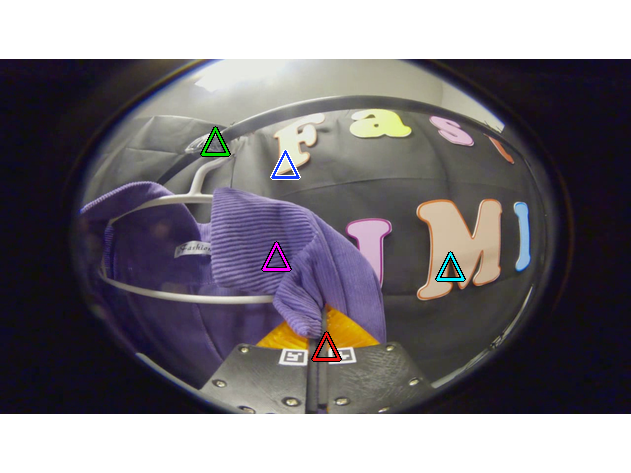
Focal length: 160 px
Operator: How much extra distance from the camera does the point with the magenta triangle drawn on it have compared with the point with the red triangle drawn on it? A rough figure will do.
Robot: 5 cm
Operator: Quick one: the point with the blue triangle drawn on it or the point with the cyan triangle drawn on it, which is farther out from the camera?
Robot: The point with the blue triangle drawn on it
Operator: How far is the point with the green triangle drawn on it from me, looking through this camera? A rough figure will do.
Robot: 10 cm
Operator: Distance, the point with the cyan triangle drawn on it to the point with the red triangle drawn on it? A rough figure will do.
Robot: 41 cm
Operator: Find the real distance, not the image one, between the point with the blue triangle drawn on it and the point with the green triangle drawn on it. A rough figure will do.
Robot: 50 cm
